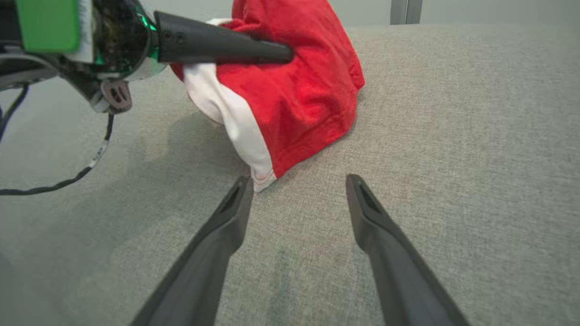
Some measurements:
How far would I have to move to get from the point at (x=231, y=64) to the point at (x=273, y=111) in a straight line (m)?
0.041 m.
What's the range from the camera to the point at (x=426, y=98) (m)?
0.185 m.
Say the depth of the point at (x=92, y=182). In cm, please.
21.6 cm.
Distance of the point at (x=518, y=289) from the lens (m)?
0.099 m.
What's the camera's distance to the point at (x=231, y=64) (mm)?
148 mm.
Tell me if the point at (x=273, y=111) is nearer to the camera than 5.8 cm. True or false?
False.
